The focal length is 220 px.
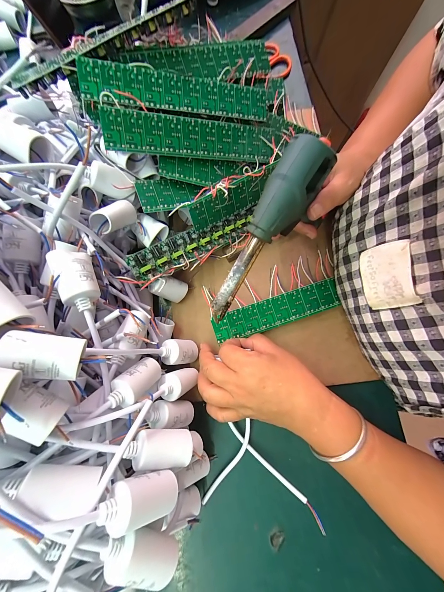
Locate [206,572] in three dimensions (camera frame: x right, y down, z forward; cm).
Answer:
(-1.7, 30.1, 24.2)

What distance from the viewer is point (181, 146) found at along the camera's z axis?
25.5cm

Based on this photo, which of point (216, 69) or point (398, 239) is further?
point (216, 69)

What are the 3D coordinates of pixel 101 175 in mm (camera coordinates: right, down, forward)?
(-125, -125, 231)

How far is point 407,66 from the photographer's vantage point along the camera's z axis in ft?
0.84

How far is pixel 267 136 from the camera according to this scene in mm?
284

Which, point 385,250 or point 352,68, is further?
point 352,68

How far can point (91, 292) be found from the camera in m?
0.18

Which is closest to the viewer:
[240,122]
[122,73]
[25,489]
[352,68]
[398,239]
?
[25,489]

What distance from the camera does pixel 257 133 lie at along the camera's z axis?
0.28 meters

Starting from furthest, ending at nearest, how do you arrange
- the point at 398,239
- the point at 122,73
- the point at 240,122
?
the point at 240,122
the point at 122,73
the point at 398,239

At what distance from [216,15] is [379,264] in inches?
20.37

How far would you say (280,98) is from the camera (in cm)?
30.2

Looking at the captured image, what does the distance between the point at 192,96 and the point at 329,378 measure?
371 millimetres

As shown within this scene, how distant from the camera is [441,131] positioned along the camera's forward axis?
168mm

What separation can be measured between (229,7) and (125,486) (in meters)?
0.68

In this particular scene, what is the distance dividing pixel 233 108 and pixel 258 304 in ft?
0.78

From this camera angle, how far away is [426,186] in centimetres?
17.6

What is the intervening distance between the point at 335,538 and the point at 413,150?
39.8 centimetres

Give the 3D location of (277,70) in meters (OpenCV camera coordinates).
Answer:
(0.094, -0.388, 0.381)

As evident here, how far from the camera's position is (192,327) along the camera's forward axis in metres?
0.30

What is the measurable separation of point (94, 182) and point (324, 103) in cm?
87.7

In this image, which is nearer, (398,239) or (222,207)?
(398,239)
